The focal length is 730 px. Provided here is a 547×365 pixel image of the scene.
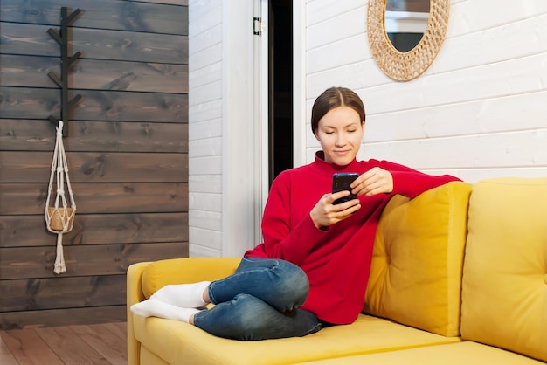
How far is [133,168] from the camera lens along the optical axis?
177 inches

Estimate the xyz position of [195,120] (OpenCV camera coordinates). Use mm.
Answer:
(-490, -386, 4551)

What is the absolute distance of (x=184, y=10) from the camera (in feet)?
15.3

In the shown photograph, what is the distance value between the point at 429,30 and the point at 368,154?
573mm

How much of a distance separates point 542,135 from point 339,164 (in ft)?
2.01

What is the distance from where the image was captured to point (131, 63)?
452cm

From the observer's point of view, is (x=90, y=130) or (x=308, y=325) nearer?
(x=308, y=325)

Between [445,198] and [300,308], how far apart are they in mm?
538

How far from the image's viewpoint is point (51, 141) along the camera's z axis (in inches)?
170

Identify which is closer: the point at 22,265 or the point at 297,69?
the point at 297,69

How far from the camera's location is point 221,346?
190 centimetres

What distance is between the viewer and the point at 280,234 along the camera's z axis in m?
2.36

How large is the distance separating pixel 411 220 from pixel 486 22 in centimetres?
69

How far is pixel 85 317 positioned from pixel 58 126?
1.17 m

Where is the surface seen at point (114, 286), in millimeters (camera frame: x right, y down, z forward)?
(-976, 643, 4469)

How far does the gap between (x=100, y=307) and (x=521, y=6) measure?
125 inches

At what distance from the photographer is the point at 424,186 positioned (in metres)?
2.16

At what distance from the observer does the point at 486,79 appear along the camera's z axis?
231 centimetres

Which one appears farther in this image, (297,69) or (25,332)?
(25,332)

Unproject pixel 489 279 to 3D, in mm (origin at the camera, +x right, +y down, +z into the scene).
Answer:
(555, 250, 1861)

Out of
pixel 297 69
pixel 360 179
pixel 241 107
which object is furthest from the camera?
pixel 241 107

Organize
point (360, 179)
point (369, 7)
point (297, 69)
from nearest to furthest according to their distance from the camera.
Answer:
point (360, 179)
point (369, 7)
point (297, 69)

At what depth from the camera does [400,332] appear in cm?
206
